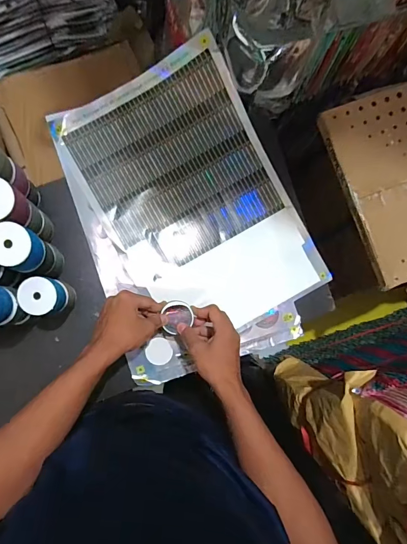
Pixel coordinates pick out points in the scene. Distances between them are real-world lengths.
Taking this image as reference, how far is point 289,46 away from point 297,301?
40.3 centimetres

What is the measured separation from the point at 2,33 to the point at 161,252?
2.281 ft

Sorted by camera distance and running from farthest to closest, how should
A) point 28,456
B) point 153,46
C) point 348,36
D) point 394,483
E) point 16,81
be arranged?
point 153,46
point 16,81
point 348,36
point 394,483
point 28,456

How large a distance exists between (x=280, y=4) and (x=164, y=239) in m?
0.358

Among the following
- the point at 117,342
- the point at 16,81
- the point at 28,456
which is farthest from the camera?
the point at 16,81

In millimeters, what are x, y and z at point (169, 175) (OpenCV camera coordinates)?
(-64, -172, 670)

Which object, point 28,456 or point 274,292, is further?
point 274,292

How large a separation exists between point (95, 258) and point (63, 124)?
233mm

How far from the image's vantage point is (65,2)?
34.49 inches

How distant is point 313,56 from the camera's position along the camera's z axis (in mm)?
638

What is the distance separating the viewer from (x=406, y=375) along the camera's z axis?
0.726 meters

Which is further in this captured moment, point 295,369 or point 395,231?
point 295,369

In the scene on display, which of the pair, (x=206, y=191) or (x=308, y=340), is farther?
(x=308, y=340)

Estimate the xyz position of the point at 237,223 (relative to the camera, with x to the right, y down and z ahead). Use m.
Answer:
(0.061, -0.086, 0.678)

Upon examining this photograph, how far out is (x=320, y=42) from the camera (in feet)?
2.016

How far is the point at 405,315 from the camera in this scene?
4.493 feet

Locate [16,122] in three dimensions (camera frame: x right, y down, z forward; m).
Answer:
(-0.480, -0.375, 0.923)

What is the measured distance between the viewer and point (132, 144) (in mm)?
665

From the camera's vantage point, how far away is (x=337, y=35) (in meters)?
0.616

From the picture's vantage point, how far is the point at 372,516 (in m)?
0.657

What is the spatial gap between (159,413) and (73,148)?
1.577ft

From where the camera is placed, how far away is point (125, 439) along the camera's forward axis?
35.7 cm

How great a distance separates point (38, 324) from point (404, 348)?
35.45 inches
